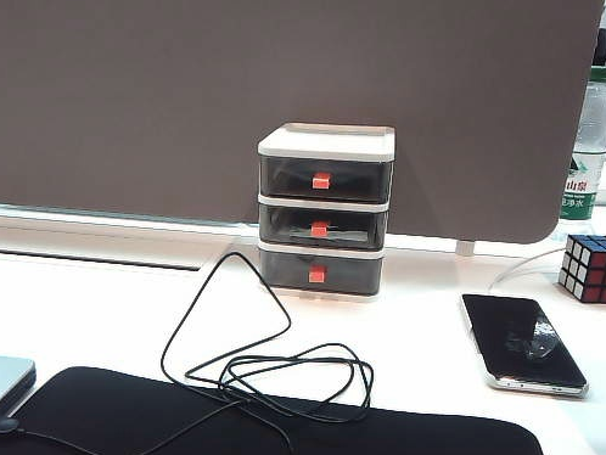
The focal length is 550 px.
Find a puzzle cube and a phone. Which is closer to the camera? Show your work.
Puzzle cube: pixel (599, 269), depth ≈ 56.7 cm
Phone: pixel (523, 343), depth ≈ 48.3 cm
Compare the depths: 48.3 < 56.7
Closer to the camera: phone
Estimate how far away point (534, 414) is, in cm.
40.7
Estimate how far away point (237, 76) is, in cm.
66.2
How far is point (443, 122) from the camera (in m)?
0.639
